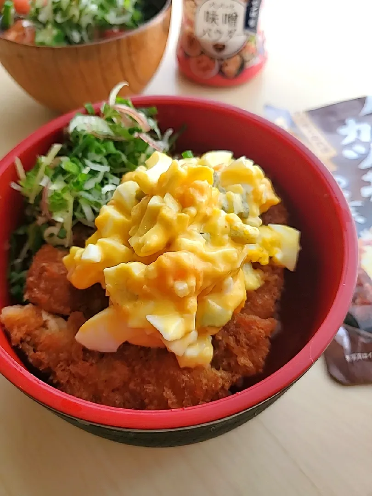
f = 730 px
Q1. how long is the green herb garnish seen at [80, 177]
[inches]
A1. 3.3 inches.

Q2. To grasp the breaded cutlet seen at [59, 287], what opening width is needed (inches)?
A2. 1.1 inches.

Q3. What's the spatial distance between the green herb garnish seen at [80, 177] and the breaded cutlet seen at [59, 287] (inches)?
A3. 1.8 inches.

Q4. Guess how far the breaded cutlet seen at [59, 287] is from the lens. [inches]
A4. 10.1 inches.

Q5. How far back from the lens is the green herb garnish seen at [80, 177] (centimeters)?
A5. 27.4 centimeters.

